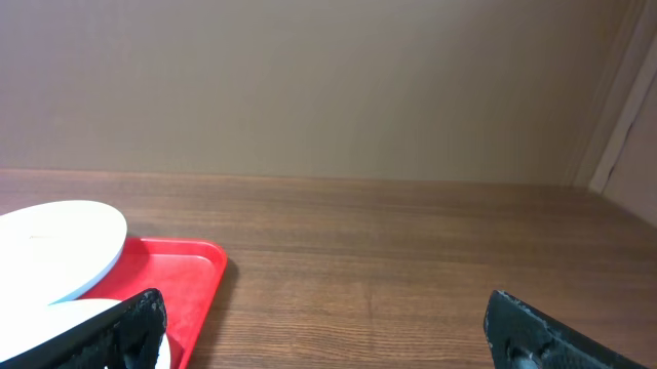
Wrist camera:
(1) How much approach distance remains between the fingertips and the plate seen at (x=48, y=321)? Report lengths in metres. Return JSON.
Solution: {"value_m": 0.135}
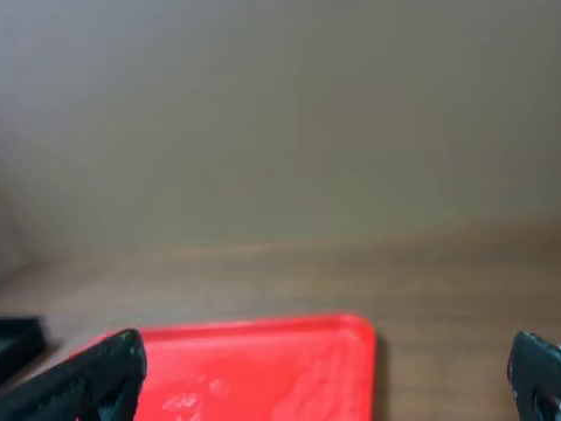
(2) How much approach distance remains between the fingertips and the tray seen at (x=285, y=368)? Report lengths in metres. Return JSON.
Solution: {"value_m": 0.226}
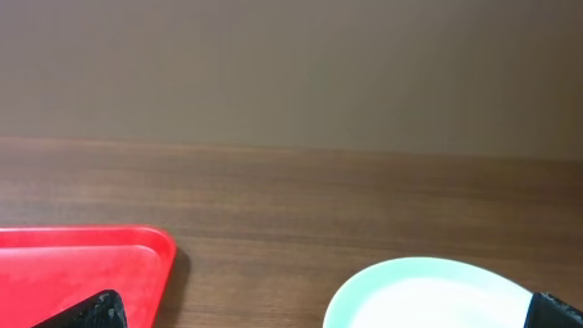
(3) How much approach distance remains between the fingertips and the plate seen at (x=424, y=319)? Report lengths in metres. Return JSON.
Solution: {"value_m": 0.176}
